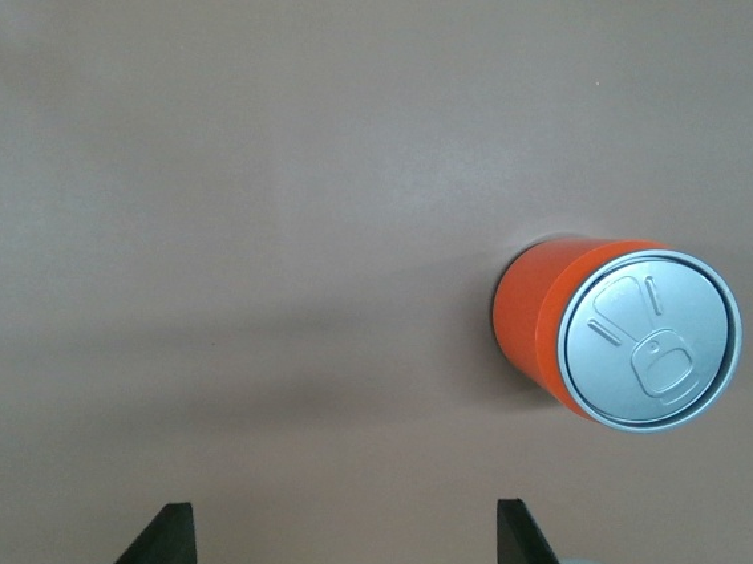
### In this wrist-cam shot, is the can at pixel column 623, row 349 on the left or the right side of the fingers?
Right

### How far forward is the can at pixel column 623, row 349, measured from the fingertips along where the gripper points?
11in

